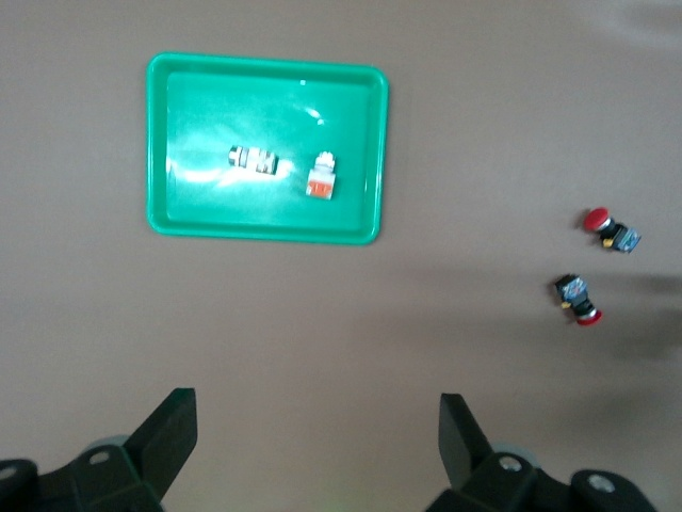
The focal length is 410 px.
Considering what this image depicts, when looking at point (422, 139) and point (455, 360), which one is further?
point (455, 360)

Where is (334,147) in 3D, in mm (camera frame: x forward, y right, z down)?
(613, -15, -167)

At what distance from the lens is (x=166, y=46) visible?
583mm

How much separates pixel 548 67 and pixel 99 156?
0.68 metres

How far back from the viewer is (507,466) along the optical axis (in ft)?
0.34

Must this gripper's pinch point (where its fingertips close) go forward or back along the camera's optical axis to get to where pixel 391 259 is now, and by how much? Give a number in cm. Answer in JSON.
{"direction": "forward", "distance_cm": 47.6}

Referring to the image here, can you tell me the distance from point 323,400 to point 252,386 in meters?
0.12

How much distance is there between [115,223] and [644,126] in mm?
818

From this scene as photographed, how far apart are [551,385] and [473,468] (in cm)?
66.5

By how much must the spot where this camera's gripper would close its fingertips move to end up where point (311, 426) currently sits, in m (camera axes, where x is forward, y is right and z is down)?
(0.503, -0.043, 0.205)

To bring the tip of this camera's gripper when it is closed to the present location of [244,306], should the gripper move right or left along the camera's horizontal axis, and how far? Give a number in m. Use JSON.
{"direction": "left", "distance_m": 0.143}

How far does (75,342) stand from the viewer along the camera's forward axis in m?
0.63

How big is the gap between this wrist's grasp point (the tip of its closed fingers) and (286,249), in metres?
0.48

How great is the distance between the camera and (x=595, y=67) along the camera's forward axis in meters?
0.62

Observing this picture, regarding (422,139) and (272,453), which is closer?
(422,139)

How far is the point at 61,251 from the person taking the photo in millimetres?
611

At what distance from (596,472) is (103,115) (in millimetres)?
689

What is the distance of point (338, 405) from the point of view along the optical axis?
0.67 m

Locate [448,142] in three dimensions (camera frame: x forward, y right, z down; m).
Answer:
(0.621, 0.156, -0.178)

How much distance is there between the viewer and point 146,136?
0.58m

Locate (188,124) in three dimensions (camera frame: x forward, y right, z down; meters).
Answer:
(0.598, -0.228, -0.198)

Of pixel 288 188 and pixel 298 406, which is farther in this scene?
pixel 298 406

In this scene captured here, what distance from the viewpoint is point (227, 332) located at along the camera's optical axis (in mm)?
640

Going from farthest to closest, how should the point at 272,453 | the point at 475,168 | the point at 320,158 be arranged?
the point at 272,453 → the point at 475,168 → the point at 320,158

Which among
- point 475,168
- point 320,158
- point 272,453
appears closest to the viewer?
point 320,158

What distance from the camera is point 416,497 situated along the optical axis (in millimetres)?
693

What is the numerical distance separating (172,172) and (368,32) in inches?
13.82
